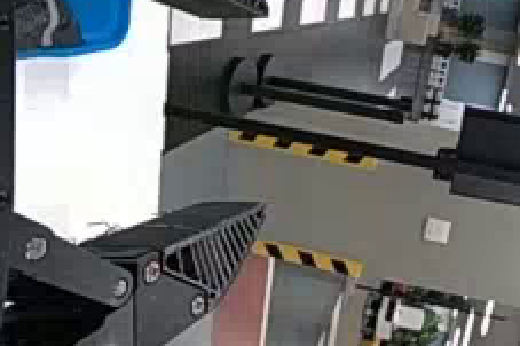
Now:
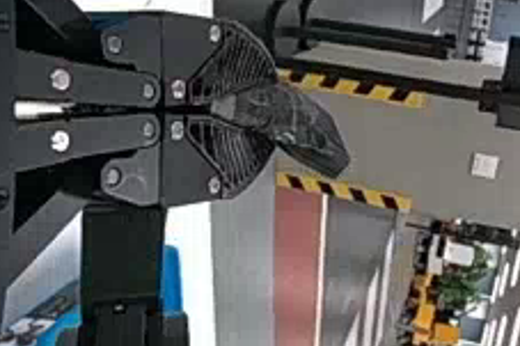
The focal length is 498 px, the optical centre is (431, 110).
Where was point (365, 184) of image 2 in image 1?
[314, 248]
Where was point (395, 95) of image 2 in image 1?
[349, 157]
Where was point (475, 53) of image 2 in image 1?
[431, 111]
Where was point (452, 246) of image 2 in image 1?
[402, 309]
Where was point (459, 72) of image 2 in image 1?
[414, 135]
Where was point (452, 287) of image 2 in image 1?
out of view
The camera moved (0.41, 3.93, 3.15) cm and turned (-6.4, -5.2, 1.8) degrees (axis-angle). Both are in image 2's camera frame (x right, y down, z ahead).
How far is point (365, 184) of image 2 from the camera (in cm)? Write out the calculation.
Match in image 1: (314, 248)
Lens distortion: small
With the camera's turn undone = (314, 248) rotated by (6.4, 5.2, -1.8) degrees = (366, 191)
Parallax in y = 191 − 184 = 7 px, too small to triangulate
Estimated depth ≈ 271.3 cm
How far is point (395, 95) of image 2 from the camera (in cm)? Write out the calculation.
Match in image 1: (349, 157)
Lens distortion: small
With the camera's turn undone = (349, 157) rotated by (6.4, 5.2, -1.8) degrees = (396, 103)
Parallax in y = 103 − 95 = 8 px, too small to triangulate
Estimated depth ≈ 253.5 cm
